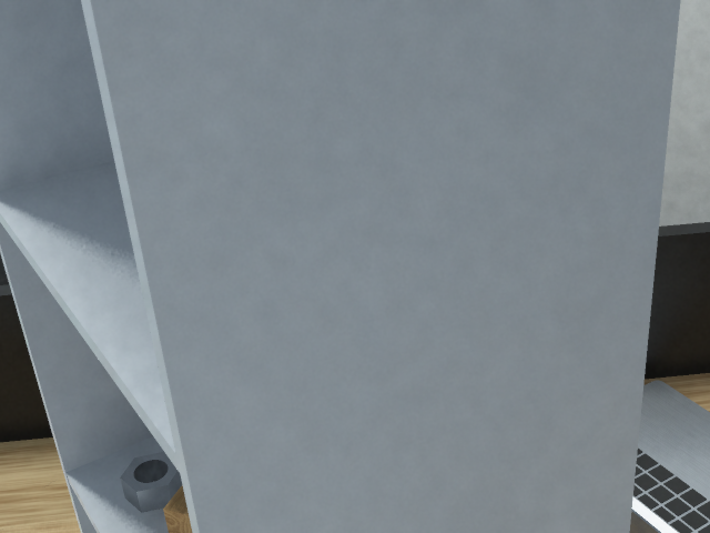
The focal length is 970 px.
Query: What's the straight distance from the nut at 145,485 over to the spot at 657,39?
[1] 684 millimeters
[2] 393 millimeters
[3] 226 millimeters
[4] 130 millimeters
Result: 2
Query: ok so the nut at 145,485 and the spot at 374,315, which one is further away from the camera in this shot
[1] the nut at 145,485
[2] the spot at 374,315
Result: 1
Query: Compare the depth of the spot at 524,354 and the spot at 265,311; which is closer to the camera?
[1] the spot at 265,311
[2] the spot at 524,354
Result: 1
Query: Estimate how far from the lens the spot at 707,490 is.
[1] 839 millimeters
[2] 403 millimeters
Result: 1
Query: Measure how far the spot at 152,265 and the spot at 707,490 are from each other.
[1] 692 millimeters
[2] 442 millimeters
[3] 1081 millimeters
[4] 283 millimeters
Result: 1
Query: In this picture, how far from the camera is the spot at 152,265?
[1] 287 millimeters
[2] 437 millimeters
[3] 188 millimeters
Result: 1
